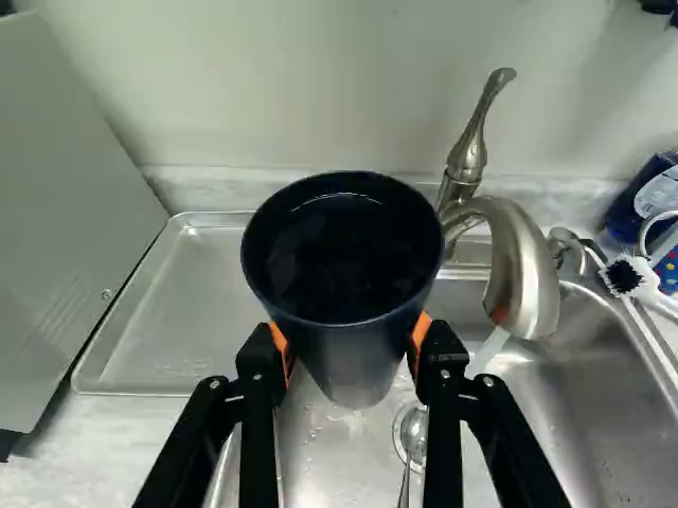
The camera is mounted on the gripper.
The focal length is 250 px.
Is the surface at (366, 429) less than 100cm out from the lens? Yep
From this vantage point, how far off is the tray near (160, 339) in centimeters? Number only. 34.5
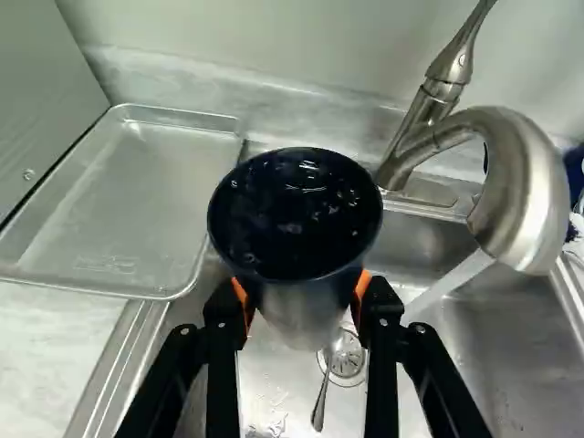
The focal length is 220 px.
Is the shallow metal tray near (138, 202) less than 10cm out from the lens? Nope
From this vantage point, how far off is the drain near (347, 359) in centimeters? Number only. 42.9
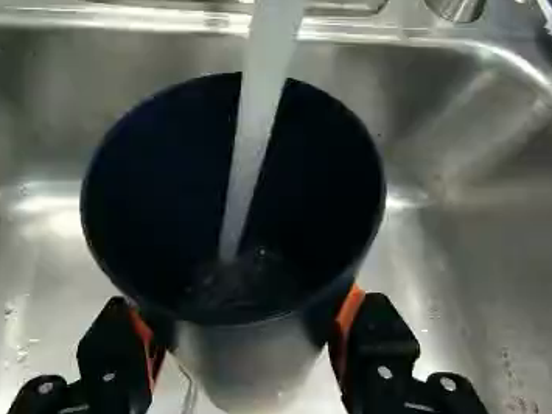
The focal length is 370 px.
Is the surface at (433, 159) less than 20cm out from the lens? Nope
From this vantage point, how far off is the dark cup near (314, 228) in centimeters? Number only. 15.7
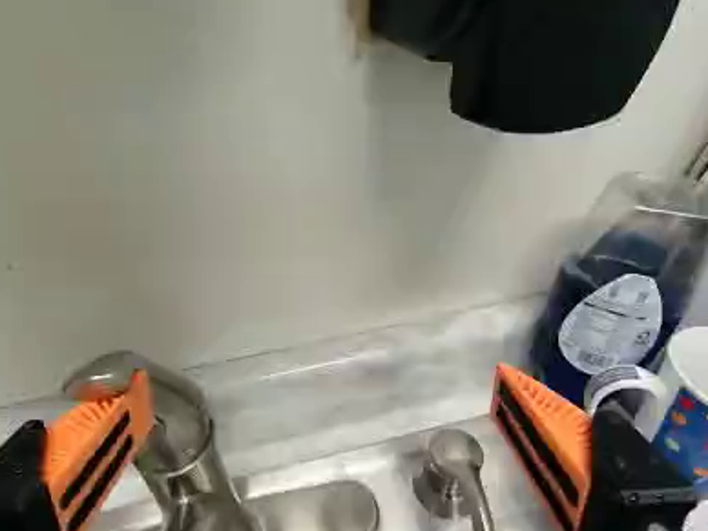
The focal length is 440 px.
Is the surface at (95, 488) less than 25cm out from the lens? Yep
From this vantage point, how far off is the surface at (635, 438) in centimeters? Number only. 12.7
